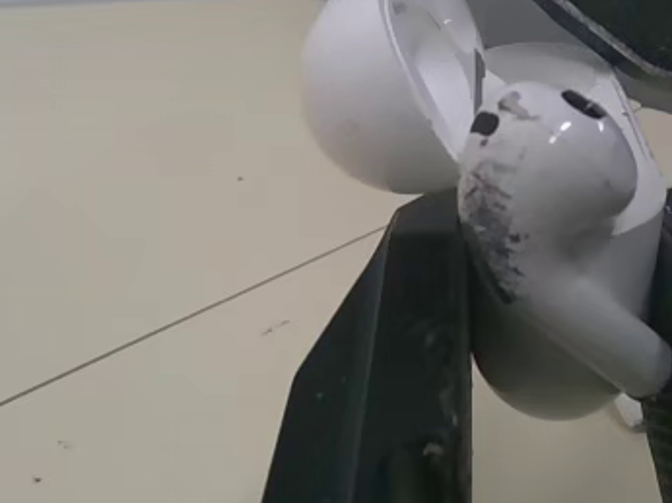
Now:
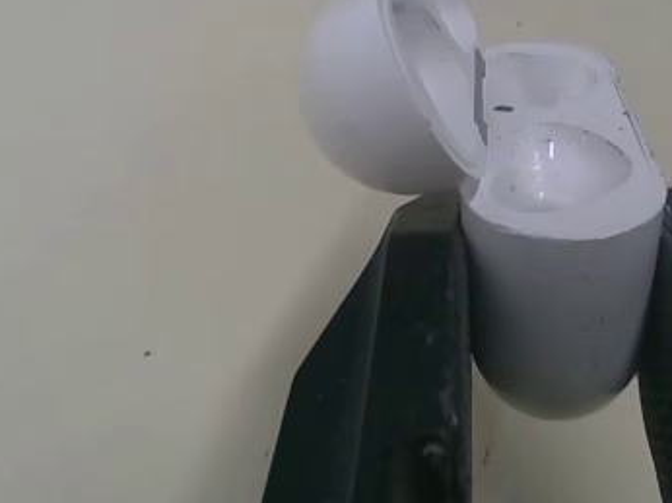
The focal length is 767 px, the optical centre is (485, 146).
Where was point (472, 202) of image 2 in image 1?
moved
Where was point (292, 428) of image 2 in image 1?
on the gripper
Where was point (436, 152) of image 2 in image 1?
moved
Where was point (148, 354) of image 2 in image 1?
out of view
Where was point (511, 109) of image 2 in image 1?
moved
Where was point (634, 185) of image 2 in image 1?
moved
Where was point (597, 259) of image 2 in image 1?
moved
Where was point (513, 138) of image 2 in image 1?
moved
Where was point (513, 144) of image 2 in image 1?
moved
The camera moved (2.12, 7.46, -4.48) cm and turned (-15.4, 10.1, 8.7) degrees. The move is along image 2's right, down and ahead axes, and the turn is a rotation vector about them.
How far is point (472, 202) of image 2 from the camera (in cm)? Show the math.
Same point in image 1: it moved, so can't triangulate
Estimated depth ~ 7.4 cm
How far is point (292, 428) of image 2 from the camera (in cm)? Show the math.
Same point in image 1: it moves with the camera, so can't triangulate
Estimated depth ~ 6.0 cm
